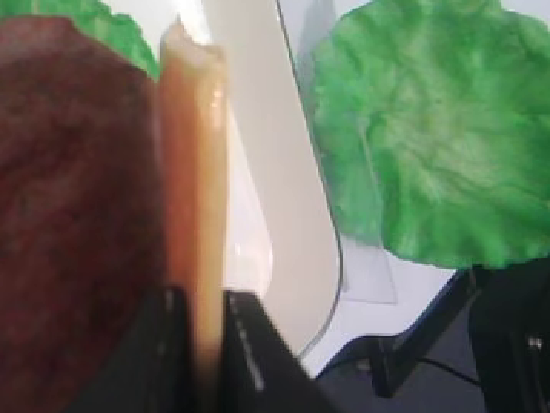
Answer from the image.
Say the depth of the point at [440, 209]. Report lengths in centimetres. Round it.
Approximately 31 centimetres.
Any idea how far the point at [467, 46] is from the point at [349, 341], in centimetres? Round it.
Around 13 centimetres, point to point.
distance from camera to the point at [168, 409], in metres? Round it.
Roughly 0.09 metres.
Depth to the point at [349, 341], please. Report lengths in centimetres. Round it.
Its depth is about 33 centimetres.
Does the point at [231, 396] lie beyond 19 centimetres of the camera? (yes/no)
no
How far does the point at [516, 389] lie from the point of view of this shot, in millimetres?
469 millimetres, roughly.
